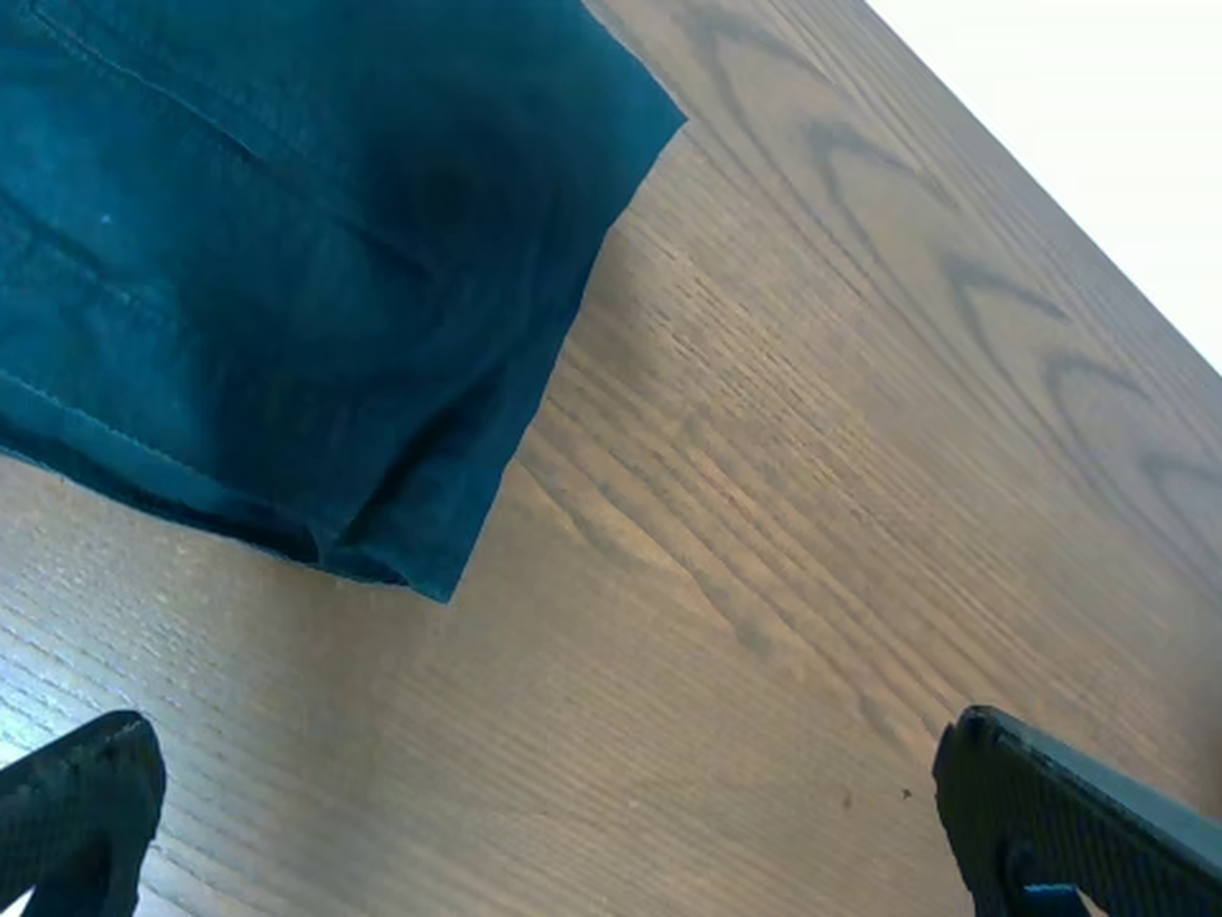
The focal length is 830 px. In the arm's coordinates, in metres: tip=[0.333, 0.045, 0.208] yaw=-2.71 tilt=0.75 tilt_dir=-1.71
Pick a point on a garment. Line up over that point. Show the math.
Garment: pixel (182, 233)
Spot straight below the gripper: (272, 640)
Gap right in the image ~ -0.040 m
Gap up in the image ~ 0.125 m
Image right, in the arm's axes = (cos(yaw), sin(yaw)) = (cos(-2.71), sin(-2.71)) = (-0.908, -0.418)
Image up, in the arm's axes = (-sin(yaw), cos(yaw)) = (0.418, -0.908)
Move = gap right * image right + gap up * image up = -0.040 * (-0.908, -0.418) + 0.125 * (0.418, -0.908) = (0.089, -0.097) m
New position = tip + move = (0.333, 0.045) + (0.089, -0.097) = (0.422, -0.052) m
Distance to move = sqrt(0.089**2 + (-0.097)**2) = 0.132 m
Already lined up (within 0.02 m)? 0.132 >= 0.02, so no
